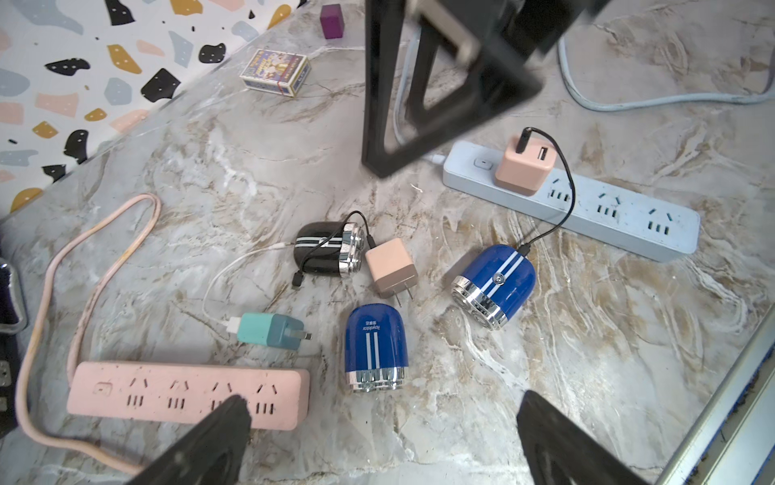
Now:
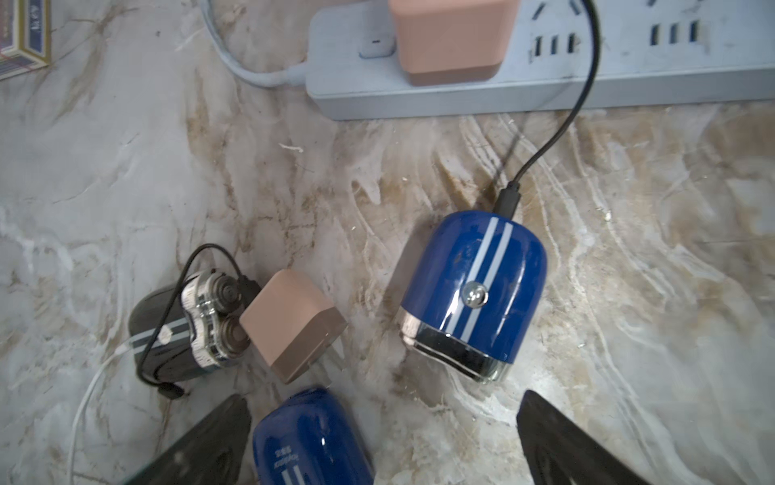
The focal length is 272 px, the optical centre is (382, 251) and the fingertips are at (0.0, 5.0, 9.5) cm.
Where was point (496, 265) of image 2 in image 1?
[511, 270]
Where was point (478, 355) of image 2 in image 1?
[494, 305]
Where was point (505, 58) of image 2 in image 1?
[538, 191]
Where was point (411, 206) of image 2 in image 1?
[472, 239]
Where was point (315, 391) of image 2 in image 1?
[389, 308]
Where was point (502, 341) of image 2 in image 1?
[507, 303]
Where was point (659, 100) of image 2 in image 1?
[599, 237]
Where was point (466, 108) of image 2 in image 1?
[513, 206]
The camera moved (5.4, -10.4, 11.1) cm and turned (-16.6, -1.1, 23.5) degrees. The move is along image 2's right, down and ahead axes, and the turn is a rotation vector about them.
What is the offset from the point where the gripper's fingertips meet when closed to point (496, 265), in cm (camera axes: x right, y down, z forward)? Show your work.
Match in image 1: (511, 270)
Lens distortion: small
With the camera's turn undone = (511, 270) rotated by (16.6, 1.1, -23.5) degrees = (504, 134)
Parallax in y = 134 - 265 = -131 px
Pixels from centre = 134 - 251 = -117 px
Depth = (focal length × move down - pixels from centre × move ahead) / parallax = (272 × (-10.4) - (-117) × 11.1) / (-131) = (-2828.8 - (-1298.7)) / (-131) = -1530.1 / (-131) = 11.7 cm
Right of the camera = (x - centre x) × depth / focal length = (496 - 382) × 11.7 / 272 = 4.9 cm
Down from the camera = (y - centre y) × depth / focal length = (265 - 251) × 11.7 / 272 = 0.6 cm
From the fingertips = (right, down, depth) - fingertips = (4.9, 0.6, 11.7) - (0.0, 5.0, 9.5) = (4.9, -4.4, 2.2) cm
Between the fingers? no
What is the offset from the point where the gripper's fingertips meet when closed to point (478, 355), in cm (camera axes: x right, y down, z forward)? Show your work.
Match in image 1: (494, 305)
Lens distortion: small
With the camera's turn undone = (494, 305) rotated by (16.6, 1.1, -23.5) degrees = (497, 177)
Parallax in y = 177 - 355 = -178 px
Pixels from centre = 177 - 251 = -74 px
Depth = (focal length × move down - pixels from centre × move ahead) / parallax = (272 × (-10.4) - (-74) × 11.1) / (-178) = (-2828.8 - (-821.4)) / (-178) = -2007.4 / (-178) = 11.3 cm
Right of the camera ≈ 4.0 cm
Down from the camera ≈ 4.0 cm
From the fingertips = (right, down, depth) - fingertips = (4.0, 4.0, 11.3) - (0.0, 5.0, 9.5) = (4.0, -1.0, 1.8) cm
Between the fingers? no
